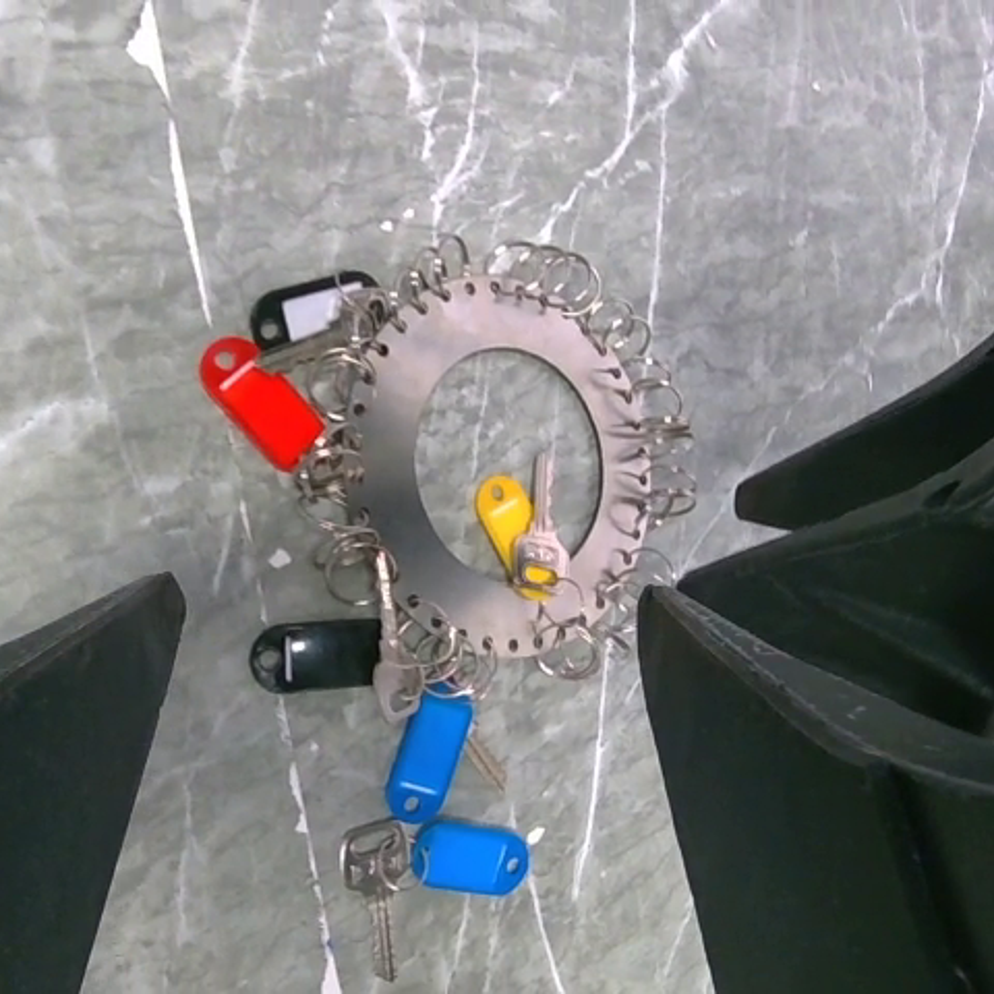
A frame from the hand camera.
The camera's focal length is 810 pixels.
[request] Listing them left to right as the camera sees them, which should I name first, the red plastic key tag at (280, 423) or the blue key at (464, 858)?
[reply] the red plastic key tag
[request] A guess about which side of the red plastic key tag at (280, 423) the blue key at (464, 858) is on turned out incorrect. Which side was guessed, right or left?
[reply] left
